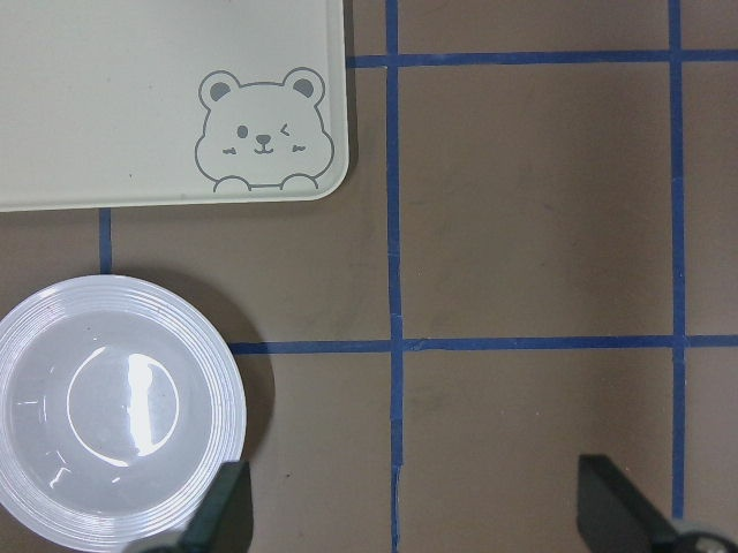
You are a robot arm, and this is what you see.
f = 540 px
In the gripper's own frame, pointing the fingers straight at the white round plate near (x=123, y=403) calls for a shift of 0.22 meters left and 0.08 meters down.
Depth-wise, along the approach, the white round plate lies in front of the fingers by 0.28 meters.
